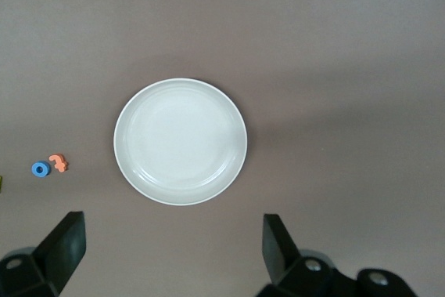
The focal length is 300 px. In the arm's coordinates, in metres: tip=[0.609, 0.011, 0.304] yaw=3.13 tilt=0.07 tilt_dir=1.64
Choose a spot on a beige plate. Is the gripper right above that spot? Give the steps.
Beige plate: pixel (179, 141)
Going straight down, the gripper lands at: (186, 112)
Error right in the picture ≈ -0.011 m
Error up in the picture ≈ -0.044 m
Picture right, in the arm's axes = (cos(yaw), sin(yaw)) = (cos(3.13), sin(3.13)) = (-1.000, 0.012)
Picture up, in the arm's axes = (-sin(yaw), cos(yaw)) = (-0.012, -1.000)
Move = error right · picture right + error up · picture up = -0.011 · (-1.000, 0.012) + (-0.044) · (-0.012, -1.000) = (0.012, 0.044) m
New position = tip + move = (0.609, 0.011) + (0.012, 0.044) = (0.621, 0.055) m
Distance to move = √(0.012² + 0.044²) = 0.046 m
Lined up (within 0.02 m)? 0.046 ≥ 0.02, so no
